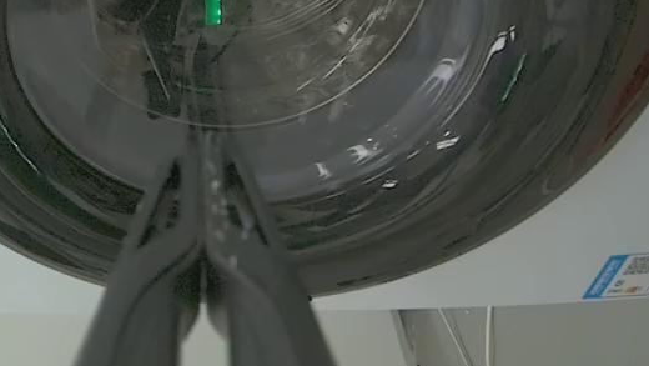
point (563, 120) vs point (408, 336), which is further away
point (408, 336)
